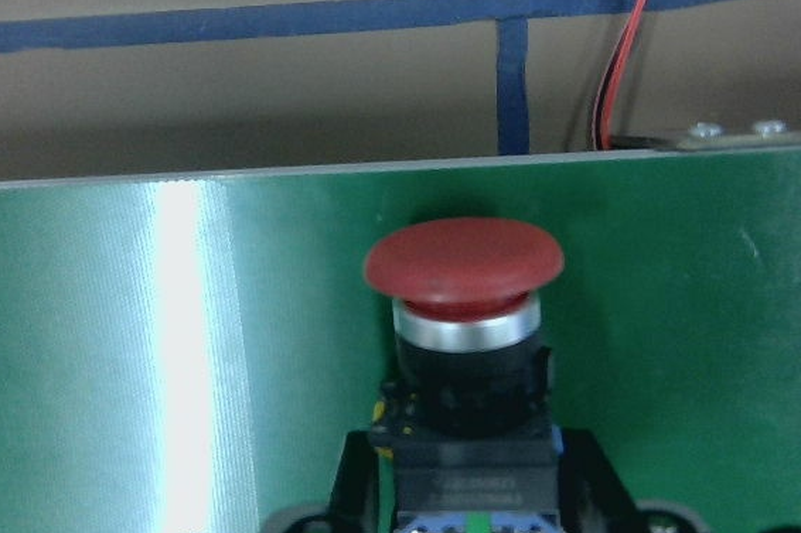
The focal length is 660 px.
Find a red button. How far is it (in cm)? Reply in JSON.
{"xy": [454, 267], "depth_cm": 12.7}
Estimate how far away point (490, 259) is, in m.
0.13
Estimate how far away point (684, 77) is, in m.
0.21
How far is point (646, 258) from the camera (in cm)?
15.0
